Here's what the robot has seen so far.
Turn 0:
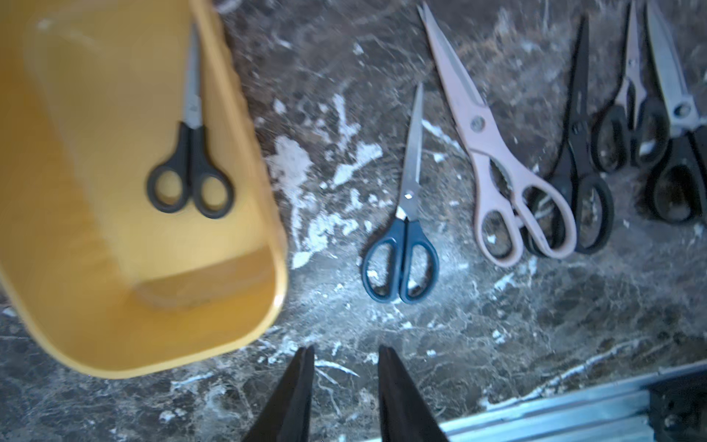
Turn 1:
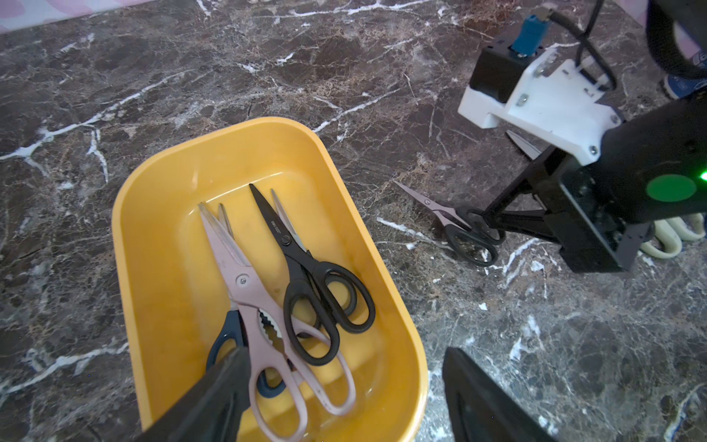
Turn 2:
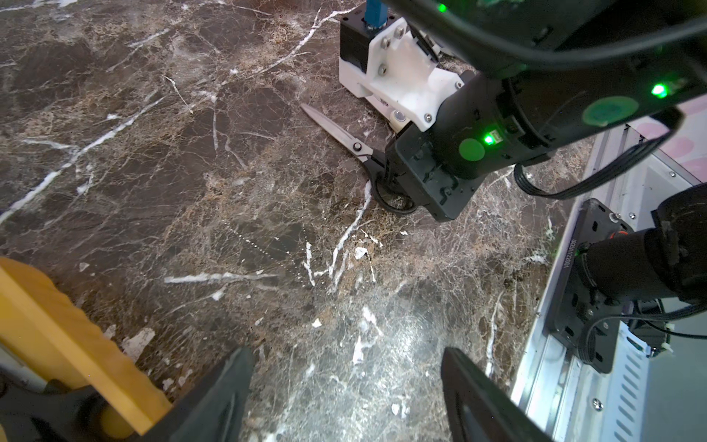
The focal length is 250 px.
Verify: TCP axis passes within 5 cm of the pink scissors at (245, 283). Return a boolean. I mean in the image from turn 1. False
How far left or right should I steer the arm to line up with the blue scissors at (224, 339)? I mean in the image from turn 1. 10 cm left.
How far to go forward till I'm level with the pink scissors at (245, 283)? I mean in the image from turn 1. 10 cm.
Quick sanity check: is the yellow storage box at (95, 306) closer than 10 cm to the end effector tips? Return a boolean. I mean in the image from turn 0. False
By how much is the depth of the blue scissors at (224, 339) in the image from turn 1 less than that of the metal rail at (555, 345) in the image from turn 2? 5 cm.
